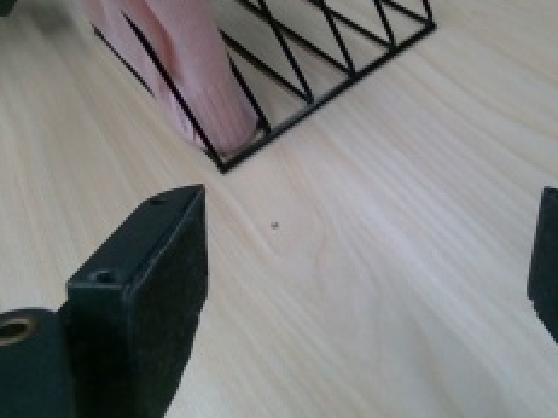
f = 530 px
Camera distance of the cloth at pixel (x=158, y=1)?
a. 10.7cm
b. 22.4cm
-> b.
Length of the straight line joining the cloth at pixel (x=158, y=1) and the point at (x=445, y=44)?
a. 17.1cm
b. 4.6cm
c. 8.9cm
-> a.
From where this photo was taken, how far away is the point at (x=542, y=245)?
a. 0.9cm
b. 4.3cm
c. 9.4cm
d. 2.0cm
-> c.
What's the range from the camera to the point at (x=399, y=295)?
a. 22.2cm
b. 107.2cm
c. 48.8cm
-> a.
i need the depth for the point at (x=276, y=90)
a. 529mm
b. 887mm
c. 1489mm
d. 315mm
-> d.
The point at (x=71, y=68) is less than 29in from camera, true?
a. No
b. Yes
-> b.
